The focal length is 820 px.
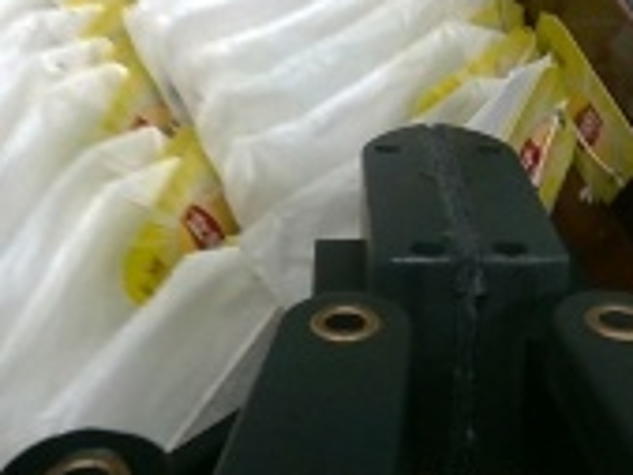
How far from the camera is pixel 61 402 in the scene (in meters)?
0.127

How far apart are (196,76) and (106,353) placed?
4.7 centimetres

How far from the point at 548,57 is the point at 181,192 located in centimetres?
6.7

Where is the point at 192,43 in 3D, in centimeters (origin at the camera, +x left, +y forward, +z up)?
(2.0, 13.5, 3.2)

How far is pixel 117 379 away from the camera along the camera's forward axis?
12.8cm

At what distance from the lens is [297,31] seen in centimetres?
13.4

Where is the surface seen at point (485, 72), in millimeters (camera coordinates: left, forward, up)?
(-29, 137, 28)

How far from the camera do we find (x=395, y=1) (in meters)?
0.135

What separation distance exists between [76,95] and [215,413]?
5.8cm

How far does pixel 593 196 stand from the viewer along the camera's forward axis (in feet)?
0.469

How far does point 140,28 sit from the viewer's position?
0.139 meters

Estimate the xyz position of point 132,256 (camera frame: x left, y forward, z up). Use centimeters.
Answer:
(2.9, 13.2, -0.3)

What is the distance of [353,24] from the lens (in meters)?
0.134

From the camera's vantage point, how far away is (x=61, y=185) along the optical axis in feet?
0.437

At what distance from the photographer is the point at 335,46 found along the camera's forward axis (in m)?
0.133

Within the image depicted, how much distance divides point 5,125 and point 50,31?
0.060 feet

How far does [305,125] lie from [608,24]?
5.0 cm
